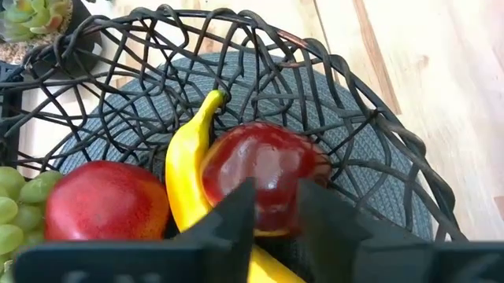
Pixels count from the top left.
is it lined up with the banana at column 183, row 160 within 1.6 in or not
No.

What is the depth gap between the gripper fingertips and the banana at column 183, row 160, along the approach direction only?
5.4 cm.

